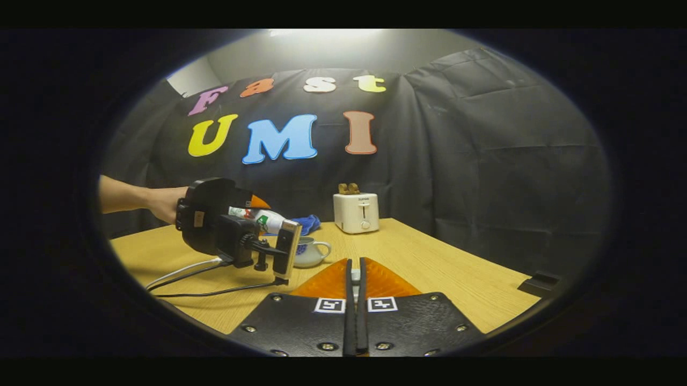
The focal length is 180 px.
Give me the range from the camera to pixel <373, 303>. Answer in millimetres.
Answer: 65 mm
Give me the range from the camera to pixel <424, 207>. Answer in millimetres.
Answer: 754 mm
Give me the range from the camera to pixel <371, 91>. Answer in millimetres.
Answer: 850 mm
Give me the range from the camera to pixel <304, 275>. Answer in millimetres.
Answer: 288 mm
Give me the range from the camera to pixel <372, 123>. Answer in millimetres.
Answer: 804 mm
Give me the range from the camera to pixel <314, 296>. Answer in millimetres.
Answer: 79 mm
